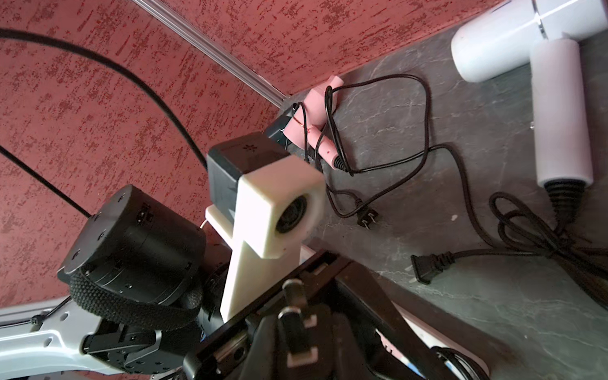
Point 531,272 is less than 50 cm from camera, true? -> Yes.
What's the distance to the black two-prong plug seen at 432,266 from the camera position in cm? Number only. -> 27.4
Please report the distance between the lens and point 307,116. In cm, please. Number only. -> 56.5
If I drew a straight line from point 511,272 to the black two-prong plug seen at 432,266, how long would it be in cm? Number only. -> 6.3
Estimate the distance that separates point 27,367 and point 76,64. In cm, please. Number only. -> 69.2
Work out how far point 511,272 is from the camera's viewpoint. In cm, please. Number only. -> 23.6
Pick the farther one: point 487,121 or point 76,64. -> point 76,64
